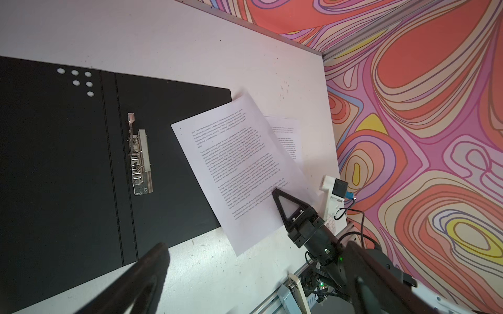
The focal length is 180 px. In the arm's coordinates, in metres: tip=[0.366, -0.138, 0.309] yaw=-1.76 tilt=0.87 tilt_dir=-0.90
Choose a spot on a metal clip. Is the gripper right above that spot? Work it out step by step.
Metal clip: at (138, 147)
Where the gripper would land: (151, 204)
Gap right in the picture ~ -0.028 m
Gap up in the picture ~ 0.095 m
Picture right, in the arm's axes = (cos(yaw), sin(yaw)) = (cos(-1.76), sin(-1.76)) = (-0.188, -0.982)
Picture up, in the arm's axes = (-sin(yaw), cos(yaw)) = (0.982, -0.188)
Move = gap right * picture right + gap up * picture up = -0.028 * (-0.188, -0.982) + 0.095 * (0.982, -0.188) = (0.099, 0.010) m
New position = tip + move = (0.366, -0.138) + (0.099, 0.010) = (0.465, -0.128) m
Length of the move = sqrt(0.099**2 + 0.010**2) = 0.100 m
Lined up (within 0.02 m)? 0.100 >= 0.02, so no
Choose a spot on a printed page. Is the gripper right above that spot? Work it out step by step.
Printed page: at (241, 164)
Where the gripper would land: (151, 204)
Gap right in the picture ~ 0.190 m
Gap up in the picture ~ 0.080 m
Picture right, in the arm's axes = (cos(yaw), sin(yaw)) = (cos(-1.76), sin(-1.76)) = (-0.188, -0.982)
Picture up, in the arm's axes = (-sin(yaw), cos(yaw)) = (0.982, -0.188)
Move = gap right * picture right + gap up * picture up = 0.190 * (-0.188, -0.982) + 0.080 * (0.982, -0.188) = (0.043, -0.202) m
New position = tip + move = (0.366, -0.138) + (0.043, -0.202) = (0.409, -0.340) m
Length of the move = sqrt(0.043**2 + (-0.202)**2) = 0.207 m
Lined up (within 0.02 m)? 0.207 >= 0.02, so no
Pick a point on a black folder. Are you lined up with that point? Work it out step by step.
Black folder: at (79, 227)
Where the gripper would land: (151, 204)
Gap right in the picture ~ -0.093 m
Gap up in the picture ~ -0.024 m
Picture right, in the arm's axes = (cos(yaw), sin(yaw)) = (cos(-1.76), sin(-1.76)) = (-0.188, -0.982)
Picture up, in the arm's axes = (-sin(yaw), cos(yaw)) = (0.982, -0.188)
Move = gap right * picture right + gap up * picture up = -0.093 * (-0.188, -0.982) + (-0.024) * (0.982, -0.188) = (-0.006, 0.096) m
New position = tip + move = (0.366, -0.138) + (-0.006, 0.096) = (0.360, -0.042) m
Length of the move = sqrt((-0.006)**2 + 0.096**2) = 0.096 m
Lined up (within 0.02 m)? 0.096 >= 0.02, so no
